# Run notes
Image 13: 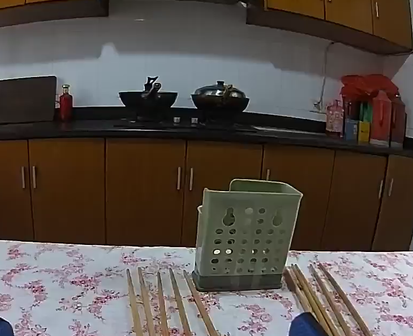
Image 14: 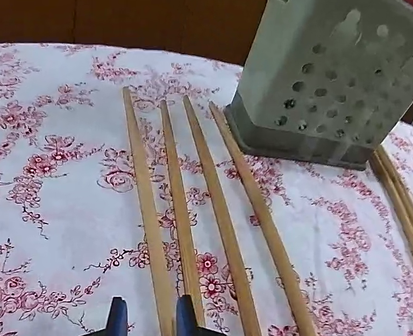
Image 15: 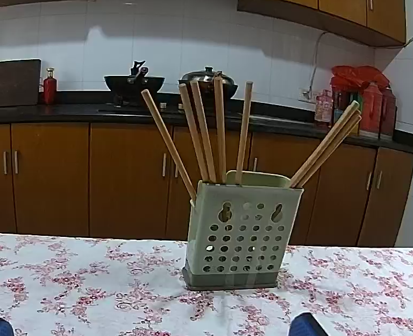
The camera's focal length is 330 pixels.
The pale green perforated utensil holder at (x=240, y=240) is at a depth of 0.4 metres.
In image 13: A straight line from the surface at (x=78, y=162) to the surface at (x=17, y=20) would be 1.1 metres long.
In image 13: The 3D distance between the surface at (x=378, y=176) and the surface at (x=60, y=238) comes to 1.8 metres.
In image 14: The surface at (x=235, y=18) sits 1.3 metres from the camera.
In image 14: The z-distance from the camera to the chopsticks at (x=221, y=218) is 0.2 metres.
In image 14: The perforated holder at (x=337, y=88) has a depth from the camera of 0.2 metres.
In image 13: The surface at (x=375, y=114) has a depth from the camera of 2.0 metres.
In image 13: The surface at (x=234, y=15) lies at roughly 2.1 metres from the camera.
